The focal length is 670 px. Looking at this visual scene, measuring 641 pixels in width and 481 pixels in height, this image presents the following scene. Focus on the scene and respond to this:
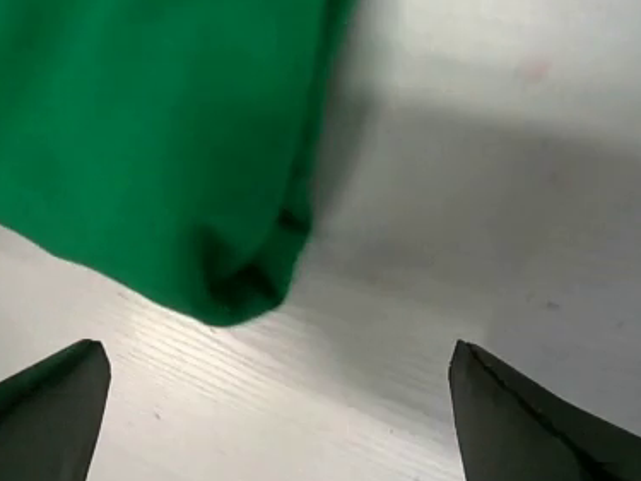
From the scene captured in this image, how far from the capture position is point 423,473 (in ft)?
0.646

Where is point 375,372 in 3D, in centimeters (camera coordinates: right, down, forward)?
(1.5, 3.6, 18.4)

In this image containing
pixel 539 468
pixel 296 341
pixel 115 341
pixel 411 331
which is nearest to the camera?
pixel 539 468

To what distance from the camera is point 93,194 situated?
0.515 feet

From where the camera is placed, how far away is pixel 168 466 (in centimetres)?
28.1

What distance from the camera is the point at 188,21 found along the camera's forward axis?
0.130 metres

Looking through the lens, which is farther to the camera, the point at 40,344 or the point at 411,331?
the point at 40,344

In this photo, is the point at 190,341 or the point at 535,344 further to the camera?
the point at 190,341

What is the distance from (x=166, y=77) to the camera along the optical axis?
5.36 inches

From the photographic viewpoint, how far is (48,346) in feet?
0.904

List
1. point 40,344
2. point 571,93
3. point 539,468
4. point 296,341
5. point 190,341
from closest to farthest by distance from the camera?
point 539,468, point 571,93, point 296,341, point 190,341, point 40,344

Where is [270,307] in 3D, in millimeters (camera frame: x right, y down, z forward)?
(-13, 17, 171)

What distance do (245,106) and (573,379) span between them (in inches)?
3.72

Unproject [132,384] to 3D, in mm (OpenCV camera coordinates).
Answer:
(-74, 56, 258)

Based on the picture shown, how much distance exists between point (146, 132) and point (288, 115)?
0.031 m

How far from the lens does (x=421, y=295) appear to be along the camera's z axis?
0.528 ft

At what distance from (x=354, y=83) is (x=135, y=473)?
0.234 meters

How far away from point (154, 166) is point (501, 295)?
0.266ft

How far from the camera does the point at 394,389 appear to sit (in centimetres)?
18.3

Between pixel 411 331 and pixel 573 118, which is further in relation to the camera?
pixel 411 331

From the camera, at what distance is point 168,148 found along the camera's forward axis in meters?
0.142

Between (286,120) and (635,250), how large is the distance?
73mm
